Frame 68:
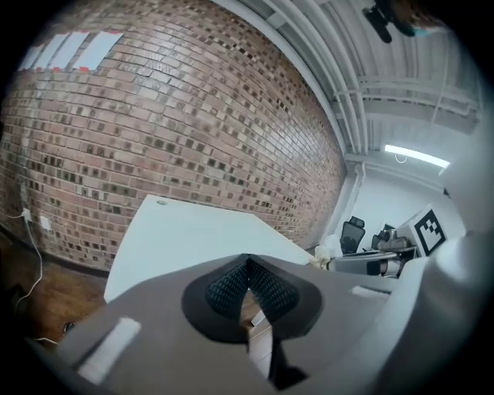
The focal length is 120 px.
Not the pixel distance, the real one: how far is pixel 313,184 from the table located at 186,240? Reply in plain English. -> About 68.4 in.
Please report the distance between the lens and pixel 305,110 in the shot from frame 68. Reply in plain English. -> It's about 41.1 in away.
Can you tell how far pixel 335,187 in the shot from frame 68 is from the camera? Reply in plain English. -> Depth: 91.0 in.
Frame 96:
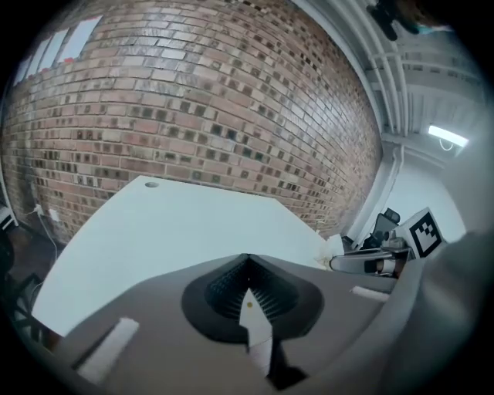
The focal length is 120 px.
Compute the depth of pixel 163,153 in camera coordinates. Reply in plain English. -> Somewhere near 17.5 in.
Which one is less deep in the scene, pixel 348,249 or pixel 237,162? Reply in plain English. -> Pixel 237,162, I think.
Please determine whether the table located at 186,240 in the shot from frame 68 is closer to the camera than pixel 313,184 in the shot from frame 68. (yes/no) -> yes
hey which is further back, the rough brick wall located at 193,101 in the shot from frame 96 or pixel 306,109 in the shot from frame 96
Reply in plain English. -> The more distant is pixel 306,109 in the shot from frame 96.
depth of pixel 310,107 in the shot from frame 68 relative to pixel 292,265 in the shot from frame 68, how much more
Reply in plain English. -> I'd say 39.1 in.
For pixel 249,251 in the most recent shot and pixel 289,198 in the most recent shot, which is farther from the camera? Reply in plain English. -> Pixel 289,198 in the most recent shot, I'd say.
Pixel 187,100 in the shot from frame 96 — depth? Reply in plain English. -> 15.2 in from the camera.
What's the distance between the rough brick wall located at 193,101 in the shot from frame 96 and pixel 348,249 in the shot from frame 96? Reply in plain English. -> Roughly 138.4 in in a straight line.
